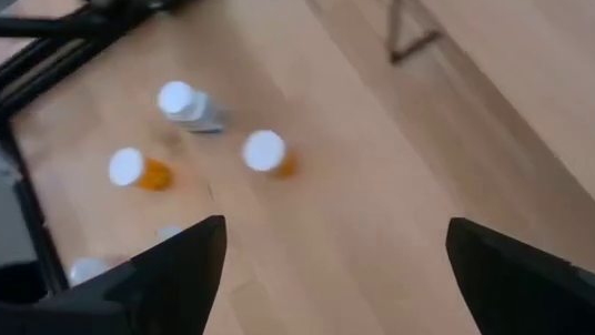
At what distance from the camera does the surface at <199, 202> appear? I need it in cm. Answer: I'd say 46.6 centimetres.
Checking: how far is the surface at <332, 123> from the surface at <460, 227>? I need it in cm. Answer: Straight line: 35.7 centimetres.
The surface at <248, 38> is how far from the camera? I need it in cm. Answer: It's 50.9 centimetres away.
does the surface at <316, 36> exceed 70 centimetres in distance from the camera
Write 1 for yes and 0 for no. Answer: 0
